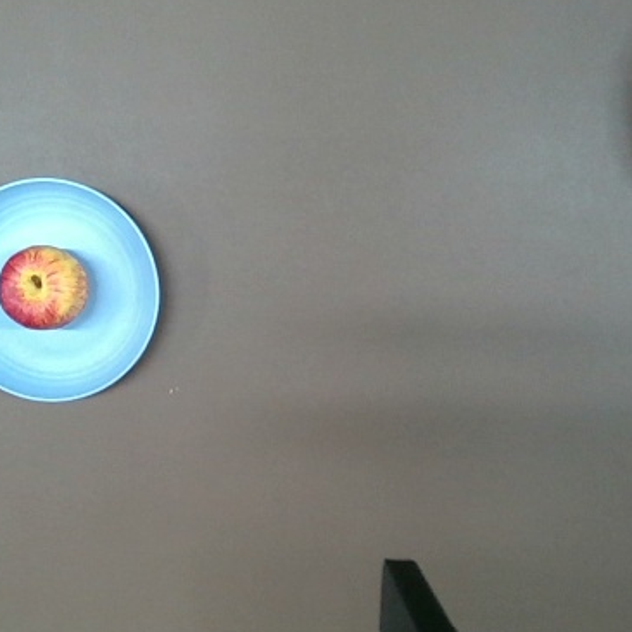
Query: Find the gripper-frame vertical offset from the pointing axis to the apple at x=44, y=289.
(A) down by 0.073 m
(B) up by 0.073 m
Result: B
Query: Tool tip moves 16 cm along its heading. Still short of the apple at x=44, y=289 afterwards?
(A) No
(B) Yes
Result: B
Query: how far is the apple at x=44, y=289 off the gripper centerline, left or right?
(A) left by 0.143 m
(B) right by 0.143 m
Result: A
